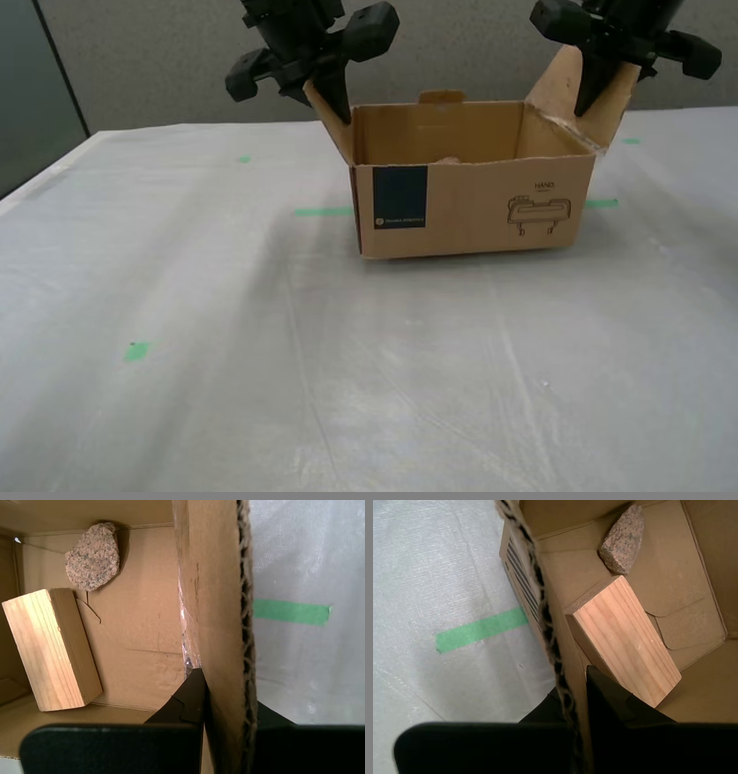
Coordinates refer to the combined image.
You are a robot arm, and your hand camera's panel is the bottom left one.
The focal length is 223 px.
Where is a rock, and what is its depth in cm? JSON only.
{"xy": [92, 555], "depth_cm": 20.8}
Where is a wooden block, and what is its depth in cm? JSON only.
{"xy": [52, 648], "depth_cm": 21.5}
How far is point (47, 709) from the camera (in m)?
0.233
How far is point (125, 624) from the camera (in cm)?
23.2
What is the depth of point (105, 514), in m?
0.187
